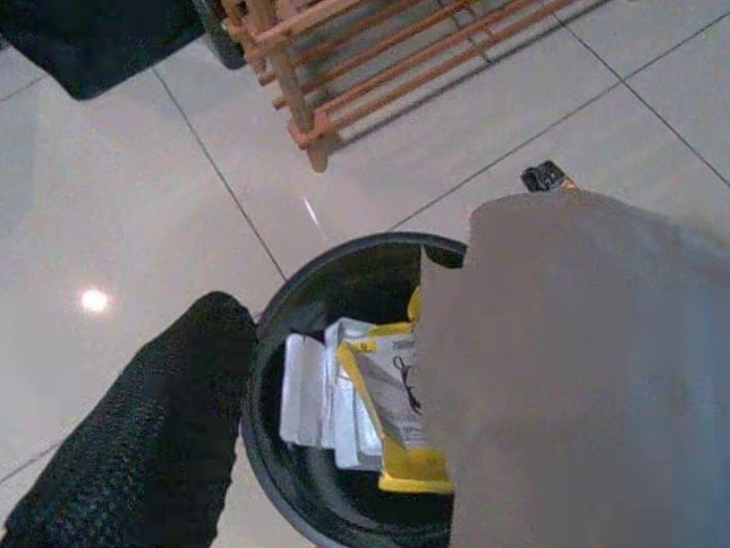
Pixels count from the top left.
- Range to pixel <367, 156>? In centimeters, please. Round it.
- 75cm.
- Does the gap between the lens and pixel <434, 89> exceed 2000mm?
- No.
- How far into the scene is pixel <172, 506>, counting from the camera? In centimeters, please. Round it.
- 7cm.
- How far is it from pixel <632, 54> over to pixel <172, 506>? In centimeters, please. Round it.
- 87cm.
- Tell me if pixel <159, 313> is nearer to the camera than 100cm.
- Yes.
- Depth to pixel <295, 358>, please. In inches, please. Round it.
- 19in.
